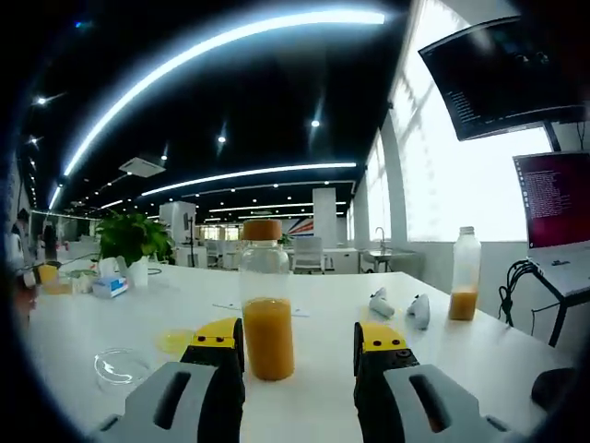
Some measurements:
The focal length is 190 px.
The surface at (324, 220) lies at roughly 4782 mm from the camera.
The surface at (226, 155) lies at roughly 3707 mm from the camera.
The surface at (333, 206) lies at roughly 4820 mm from the camera.
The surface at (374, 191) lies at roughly 3574 mm from the camera.
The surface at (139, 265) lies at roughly 565 mm from the camera.
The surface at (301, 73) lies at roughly 1897 mm from the camera.
